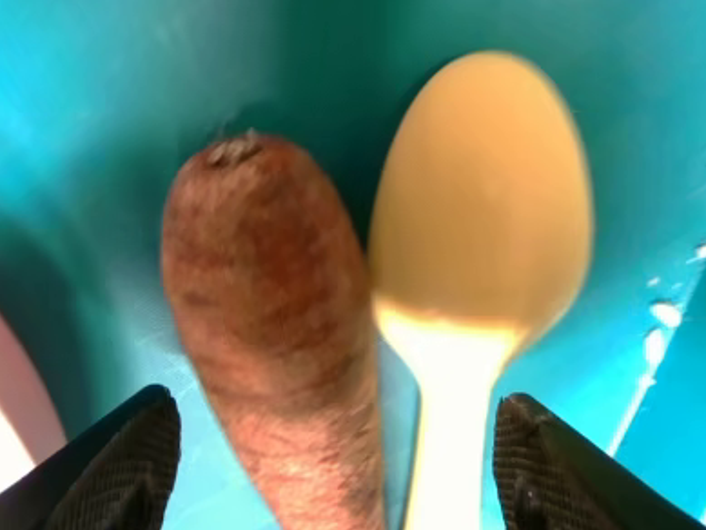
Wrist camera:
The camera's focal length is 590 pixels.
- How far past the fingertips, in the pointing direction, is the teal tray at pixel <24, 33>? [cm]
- roughly 1.3 centimetres
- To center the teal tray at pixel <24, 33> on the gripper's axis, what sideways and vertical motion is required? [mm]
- left 43 millimetres and up 58 millimetres
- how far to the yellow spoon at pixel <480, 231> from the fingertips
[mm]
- roughly 38 millimetres
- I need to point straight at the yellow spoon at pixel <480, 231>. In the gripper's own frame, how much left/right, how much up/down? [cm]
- right 2.2 centimetres and up 3.1 centimetres
